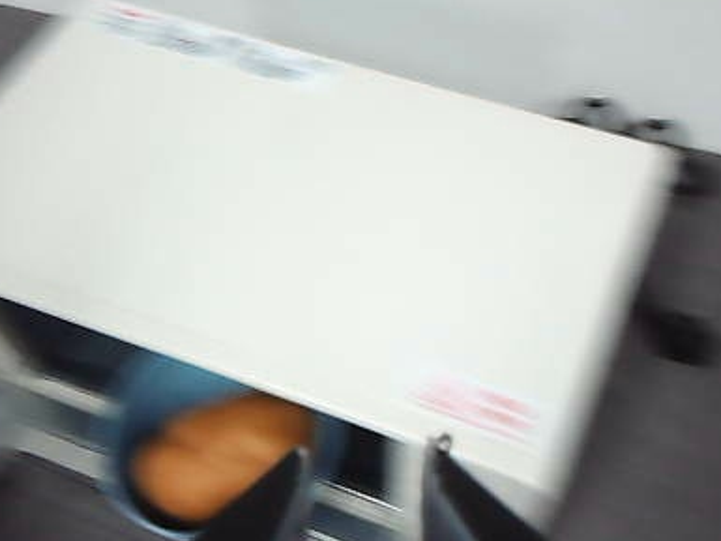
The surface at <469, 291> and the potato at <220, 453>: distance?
0.149m

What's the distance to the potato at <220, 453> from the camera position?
0.418m

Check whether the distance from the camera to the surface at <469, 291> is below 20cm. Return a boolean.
false

